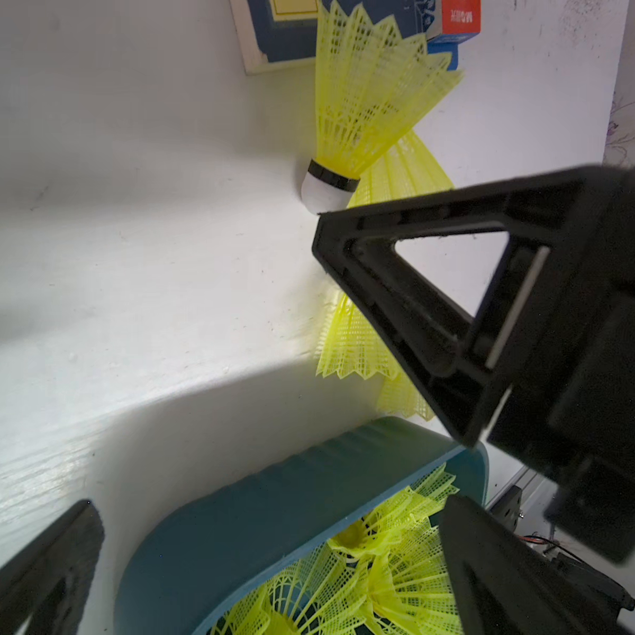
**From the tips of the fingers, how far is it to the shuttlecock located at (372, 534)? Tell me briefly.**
15.2 centimeters in a straight line.

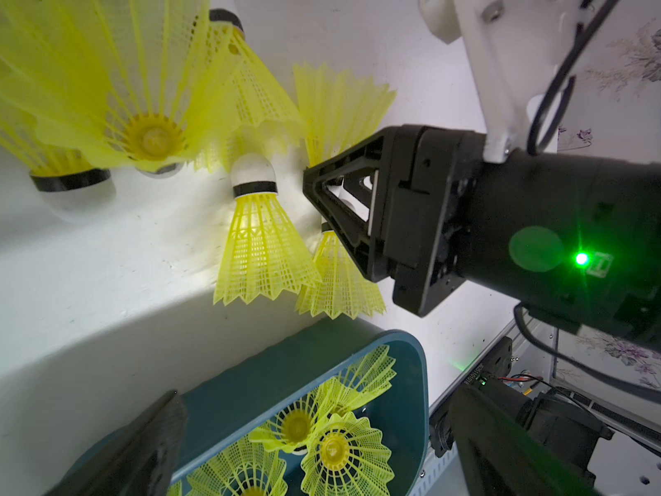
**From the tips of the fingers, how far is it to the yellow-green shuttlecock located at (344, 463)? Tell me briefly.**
17.1 centimeters in a straight line.

